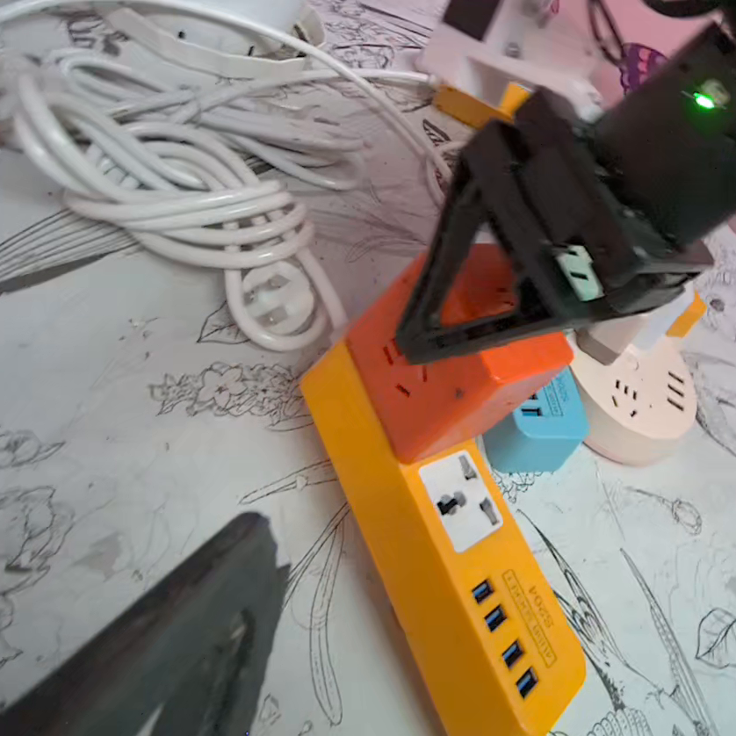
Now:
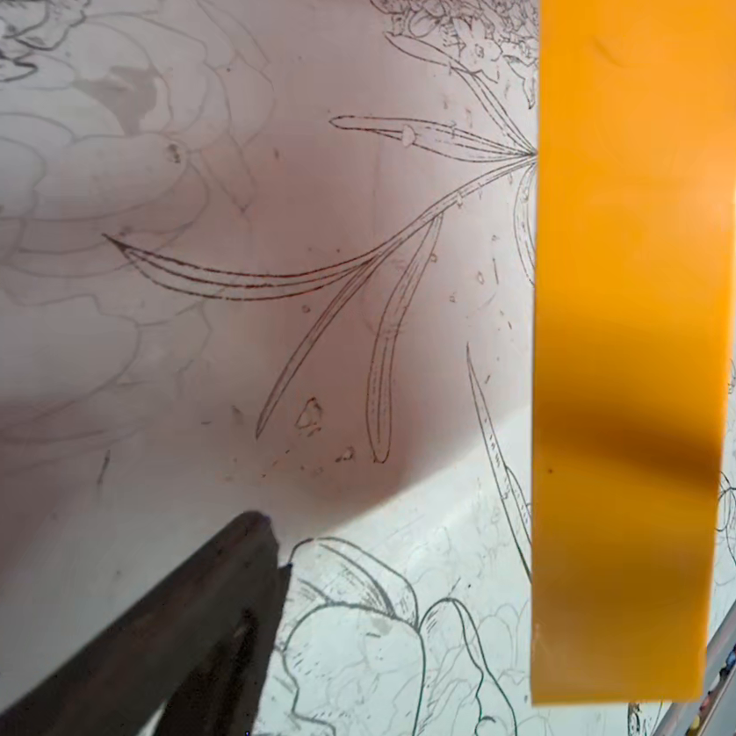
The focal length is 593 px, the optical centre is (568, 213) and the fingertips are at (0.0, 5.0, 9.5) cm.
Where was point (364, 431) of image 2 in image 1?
[317, 704]
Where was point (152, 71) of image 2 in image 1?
[116, 533]
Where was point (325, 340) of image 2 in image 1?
[268, 649]
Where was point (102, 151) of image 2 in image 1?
[93, 595]
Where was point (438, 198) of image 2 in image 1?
[335, 512]
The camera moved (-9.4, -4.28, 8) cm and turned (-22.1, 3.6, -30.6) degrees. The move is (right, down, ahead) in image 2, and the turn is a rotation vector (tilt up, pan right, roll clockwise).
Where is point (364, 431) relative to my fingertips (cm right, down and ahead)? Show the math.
In image 1: (317, 704)
Lens distortion: small
Without the rotation = (317, 704) rotated by (22.1, -3.6, 30.6) degrees = (182, 252)
Disparity in x = 182 - 364 = -182 px
Pixels from centre = 182 - 568 = -386 px
Depth = (focal length × move right - pixels from centre × move ahead) / disparity = (593 × (-9.4) - (-386) × 8) / (-182) = (-5574.2 - (-3088)) / (-182) = -2486.2 / (-182) = 13.7 cm
Right of the camera ≈ -4.7 cm
Down from the camera ≈ 4.7 cm
Offset = (right, down, depth) - fingertips = (-4.7, 4.7, 13.7) - (0.0, 5.0, 9.5) = (-4.7, -0.3, 4.2) cm
If I closed now, would that point be between the fingertips? no
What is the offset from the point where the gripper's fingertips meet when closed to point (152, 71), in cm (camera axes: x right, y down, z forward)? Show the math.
In image 1: (116, 533)
Lens distortion: small
Without the rotation = (116, 533) rotated by (22.1, -3.6, 30.6) degrees = (36, 23)
Disparity in x = 36 - 152 = -116 px
Pixels from centre = 36 - 568 = -532 px
Depth = (focal length × move right - pixels from centre × move ahead) / disparity = (593 × (-9.4) - (-532) × 8) / (-116) = (-5574.2 - (-4256)) / (-116) = -1318.2 / (-116) = 11.4 cm
Right of the camera ≈ -8.0 cm
Down from the camera ≈ -2.5 cm
Offset = (right, down, depth) - fingertips = (-8.0, -2.5, 11.4) - (0.0, 5.0, 9.5) = (-8.0, -7.5, 1.9) cm
If I closed now, would that point be between the fingertips? no
